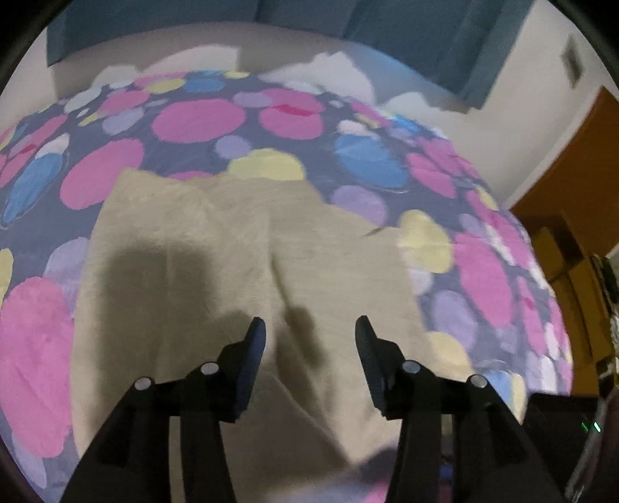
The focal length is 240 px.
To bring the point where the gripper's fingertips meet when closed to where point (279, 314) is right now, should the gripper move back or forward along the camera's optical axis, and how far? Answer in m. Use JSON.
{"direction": "forward", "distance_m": 0.039}

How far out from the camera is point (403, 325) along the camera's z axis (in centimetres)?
19.7

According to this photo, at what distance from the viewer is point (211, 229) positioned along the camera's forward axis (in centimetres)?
19.6

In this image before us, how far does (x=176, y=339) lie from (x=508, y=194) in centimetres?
221.4

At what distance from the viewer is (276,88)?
0.421 meters

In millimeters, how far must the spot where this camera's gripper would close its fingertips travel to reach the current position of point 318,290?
64

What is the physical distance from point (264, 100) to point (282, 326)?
41.5cm

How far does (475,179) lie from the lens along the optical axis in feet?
1.766

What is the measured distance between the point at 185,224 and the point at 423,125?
2.703 feet

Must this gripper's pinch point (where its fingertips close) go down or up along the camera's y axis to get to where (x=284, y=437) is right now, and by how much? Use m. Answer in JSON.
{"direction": "down", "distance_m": 0.070}

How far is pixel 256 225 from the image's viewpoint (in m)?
0.213

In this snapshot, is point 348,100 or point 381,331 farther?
point 348,100

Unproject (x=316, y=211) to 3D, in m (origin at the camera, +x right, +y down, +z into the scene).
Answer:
(0.006, -0.053, 0.245)

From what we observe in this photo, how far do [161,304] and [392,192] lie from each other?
0.318m

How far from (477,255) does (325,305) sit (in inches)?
11.32

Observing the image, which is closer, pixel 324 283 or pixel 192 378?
pixel 192 378

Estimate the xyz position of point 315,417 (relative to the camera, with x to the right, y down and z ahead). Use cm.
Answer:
(0.3, 9.9, 12.6)

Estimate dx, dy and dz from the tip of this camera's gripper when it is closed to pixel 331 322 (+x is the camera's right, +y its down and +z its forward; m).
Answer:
(0.016, 0.013, 0.049)

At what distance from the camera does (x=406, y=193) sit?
1.104 ft

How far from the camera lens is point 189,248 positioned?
17.8 centimetres

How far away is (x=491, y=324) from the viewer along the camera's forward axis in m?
0.240

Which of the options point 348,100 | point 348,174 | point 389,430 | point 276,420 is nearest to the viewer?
point 276,420

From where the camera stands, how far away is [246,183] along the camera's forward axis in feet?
0.781

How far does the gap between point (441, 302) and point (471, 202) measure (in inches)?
12.85

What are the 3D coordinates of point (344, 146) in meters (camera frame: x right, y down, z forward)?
(0.054, -0.188, 0.352)

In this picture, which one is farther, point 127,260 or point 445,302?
point 445,302

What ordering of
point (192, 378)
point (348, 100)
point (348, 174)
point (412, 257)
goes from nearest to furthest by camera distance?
point (192, 378) < point (412, 257) < point (348, 174) < point (348, 100)
